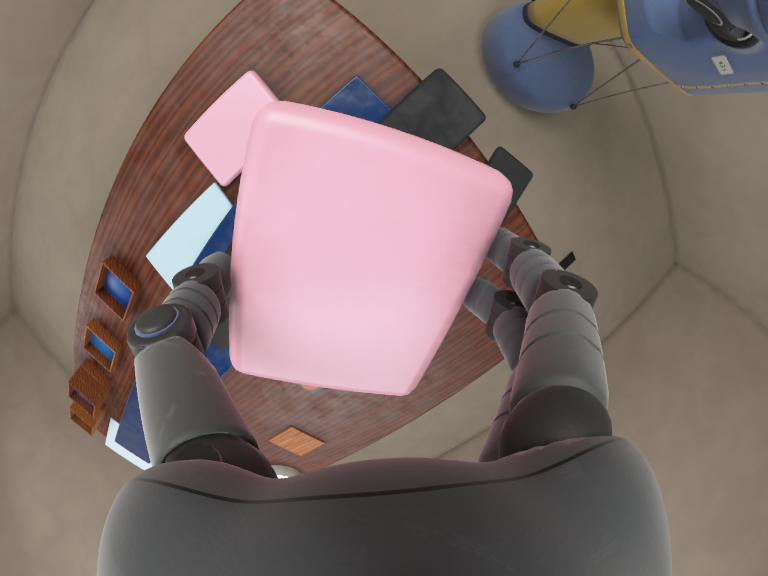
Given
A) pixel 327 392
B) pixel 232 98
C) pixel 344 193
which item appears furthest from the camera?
pixel 327 392

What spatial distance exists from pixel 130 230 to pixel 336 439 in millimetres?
843

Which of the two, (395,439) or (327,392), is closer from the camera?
(327,392)

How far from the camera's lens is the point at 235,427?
5.5cm

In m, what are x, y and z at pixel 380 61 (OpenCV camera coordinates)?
(-0.006, -0.390, 0.393)

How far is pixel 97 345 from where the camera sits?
0.59 meters

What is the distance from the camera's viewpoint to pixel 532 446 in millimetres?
41

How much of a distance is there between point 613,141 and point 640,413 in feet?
5.78

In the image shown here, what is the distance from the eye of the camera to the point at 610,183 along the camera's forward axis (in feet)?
4.15

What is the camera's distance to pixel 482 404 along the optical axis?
6.589 ft

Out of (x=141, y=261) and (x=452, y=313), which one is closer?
(x=452, y=313)

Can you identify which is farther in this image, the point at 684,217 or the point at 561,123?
the point at 684,217

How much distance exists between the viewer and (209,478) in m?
0.03

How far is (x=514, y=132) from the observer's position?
3.691 feet

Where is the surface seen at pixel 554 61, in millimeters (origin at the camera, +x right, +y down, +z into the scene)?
(709, -942, 794)

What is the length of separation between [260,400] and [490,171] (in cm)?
82.5

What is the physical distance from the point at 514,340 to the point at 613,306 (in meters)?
2.33

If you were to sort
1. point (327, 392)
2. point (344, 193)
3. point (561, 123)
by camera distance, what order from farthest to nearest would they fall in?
point (561, 123) → point (327, 392) → point (344, 193)

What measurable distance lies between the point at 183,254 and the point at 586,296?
655 millimetres

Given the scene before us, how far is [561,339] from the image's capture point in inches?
2.37

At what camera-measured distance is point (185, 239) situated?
1.621 feet

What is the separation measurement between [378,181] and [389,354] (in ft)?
0.32

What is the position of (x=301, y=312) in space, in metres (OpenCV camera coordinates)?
(-0.042, 0.012, 0.143)
